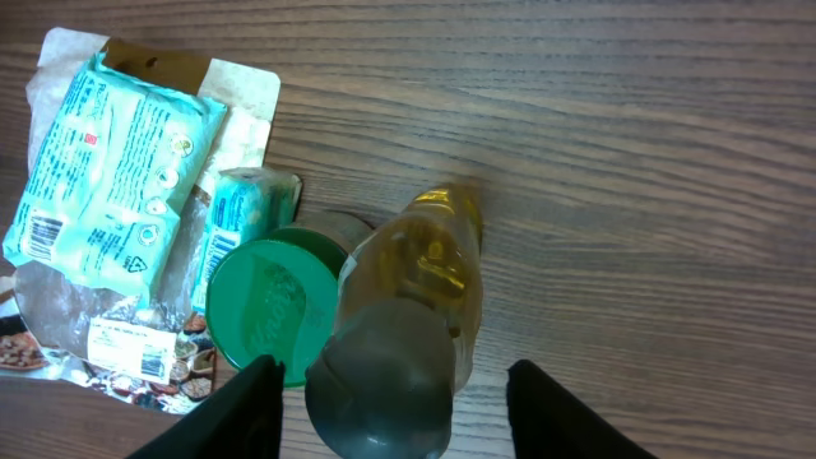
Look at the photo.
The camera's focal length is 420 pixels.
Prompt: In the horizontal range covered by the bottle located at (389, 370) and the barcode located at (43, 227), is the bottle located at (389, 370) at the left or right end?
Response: Right.

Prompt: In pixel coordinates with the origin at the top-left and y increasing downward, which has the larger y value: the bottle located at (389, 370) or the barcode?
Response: The bottle.

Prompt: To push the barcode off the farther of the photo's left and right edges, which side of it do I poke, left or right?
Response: Left.

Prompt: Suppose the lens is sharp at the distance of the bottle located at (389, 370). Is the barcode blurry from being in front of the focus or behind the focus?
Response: Behind the focus.

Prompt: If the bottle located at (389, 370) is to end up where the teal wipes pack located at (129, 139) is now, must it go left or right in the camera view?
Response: Left.

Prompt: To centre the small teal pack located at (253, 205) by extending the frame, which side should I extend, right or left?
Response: Left.

